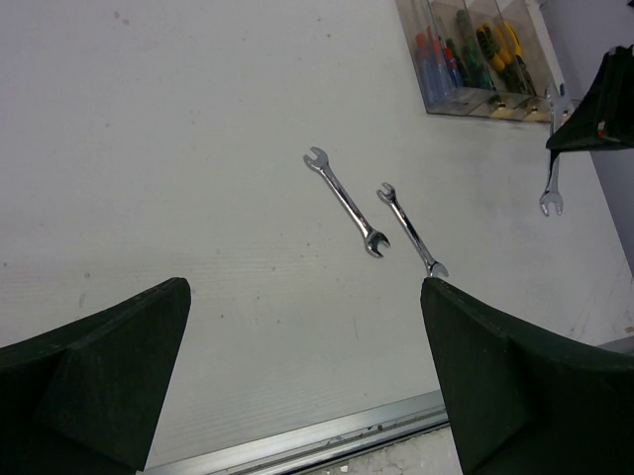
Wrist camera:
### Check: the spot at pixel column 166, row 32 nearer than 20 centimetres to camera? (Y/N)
N

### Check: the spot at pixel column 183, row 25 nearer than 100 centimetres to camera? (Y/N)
Y

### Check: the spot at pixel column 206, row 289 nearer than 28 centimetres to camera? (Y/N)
N

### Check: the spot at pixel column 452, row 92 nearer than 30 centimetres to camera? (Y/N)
N

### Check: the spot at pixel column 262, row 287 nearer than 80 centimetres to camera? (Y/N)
Y

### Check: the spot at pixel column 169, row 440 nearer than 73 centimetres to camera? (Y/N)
Y

